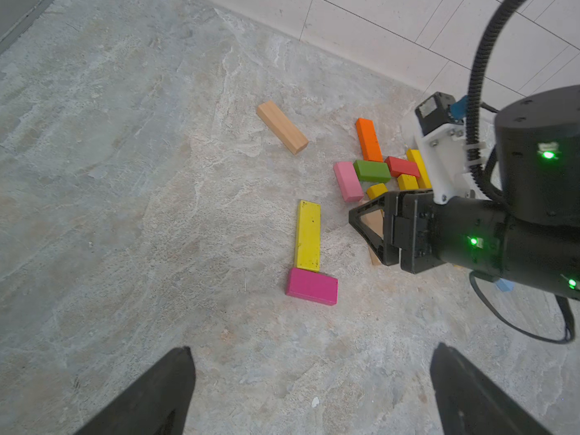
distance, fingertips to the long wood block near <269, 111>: 36.1 centimeters
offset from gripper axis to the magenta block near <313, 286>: 0.1 centimeters to the left / 13.5 centimeters down
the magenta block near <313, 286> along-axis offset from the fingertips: 17.5 centimeters
